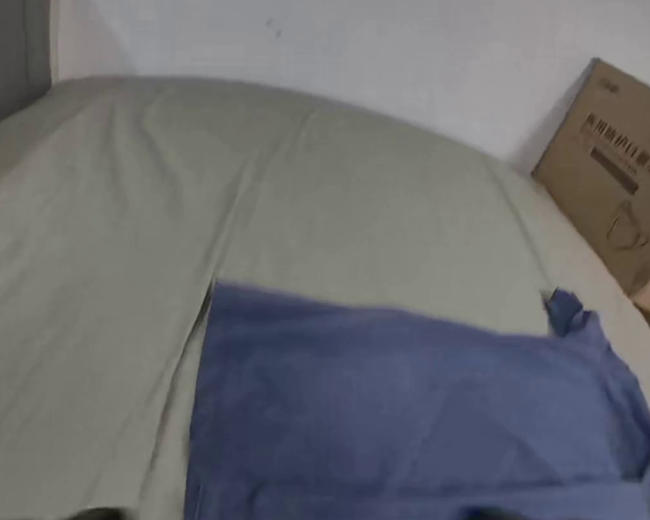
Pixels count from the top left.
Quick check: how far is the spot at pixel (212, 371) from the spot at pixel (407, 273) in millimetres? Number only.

271

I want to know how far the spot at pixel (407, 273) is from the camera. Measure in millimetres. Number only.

451

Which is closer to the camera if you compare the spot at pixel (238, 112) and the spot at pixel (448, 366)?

spot at pixel (448, 366)

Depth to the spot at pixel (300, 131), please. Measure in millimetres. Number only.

721

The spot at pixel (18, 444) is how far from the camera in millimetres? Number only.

181

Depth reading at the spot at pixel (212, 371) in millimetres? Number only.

278

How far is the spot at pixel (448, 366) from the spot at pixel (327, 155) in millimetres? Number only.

448

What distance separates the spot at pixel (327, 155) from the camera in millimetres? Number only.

662

